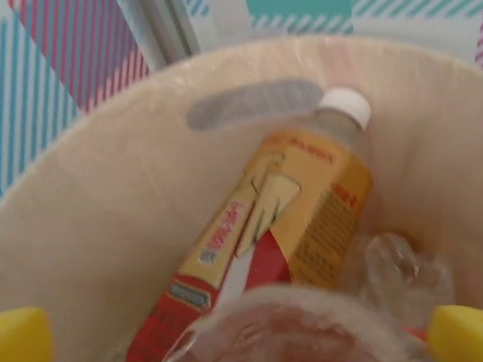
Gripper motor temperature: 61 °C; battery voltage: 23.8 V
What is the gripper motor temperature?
The gripper motor temperature is 61 °C.
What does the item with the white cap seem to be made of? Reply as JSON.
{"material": "plastic"}
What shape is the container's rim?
The container's rim is round.
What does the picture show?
A bottle with an orange and red label lies in a pale, round container alongside some clear plastic, with yellow gripper tips at the lower corners.
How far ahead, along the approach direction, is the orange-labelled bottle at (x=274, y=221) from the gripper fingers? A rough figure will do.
95 mm
